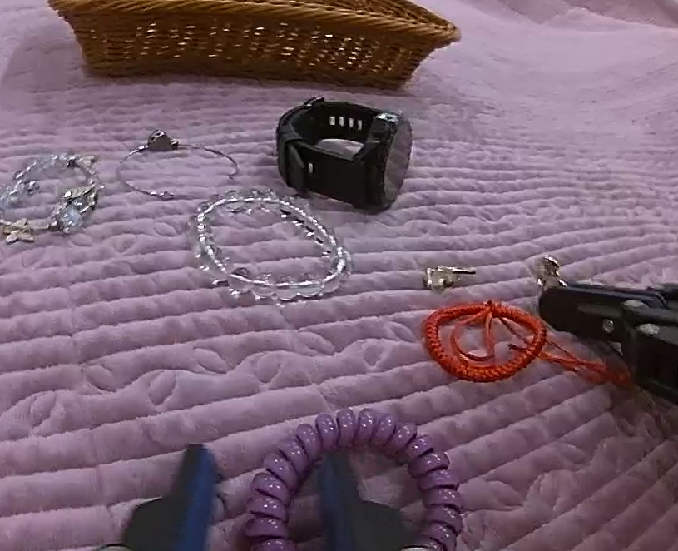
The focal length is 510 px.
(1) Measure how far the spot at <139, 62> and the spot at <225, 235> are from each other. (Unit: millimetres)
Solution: roughly 182 mm
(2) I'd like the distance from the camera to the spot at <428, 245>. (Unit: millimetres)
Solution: roughly 222 mm
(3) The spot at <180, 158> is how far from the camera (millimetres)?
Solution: roughly 233 mm
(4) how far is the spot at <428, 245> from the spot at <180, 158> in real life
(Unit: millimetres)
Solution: roughly 122 mm
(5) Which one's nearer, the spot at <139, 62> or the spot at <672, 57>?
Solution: the spot at <139, 62>
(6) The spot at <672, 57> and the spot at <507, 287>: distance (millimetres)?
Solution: roughly 811 mm
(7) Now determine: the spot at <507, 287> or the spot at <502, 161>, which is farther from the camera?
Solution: the spot at <502, 161>
